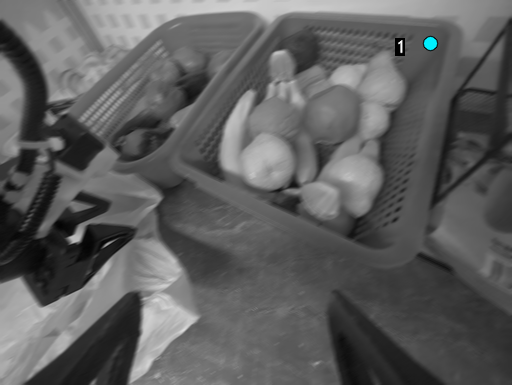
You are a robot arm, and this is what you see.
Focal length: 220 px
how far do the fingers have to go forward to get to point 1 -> Approximately 0.287 meters.
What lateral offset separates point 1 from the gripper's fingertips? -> Right 0.281 meters.
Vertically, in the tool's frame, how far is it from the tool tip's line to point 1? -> Up 0.116 meters.
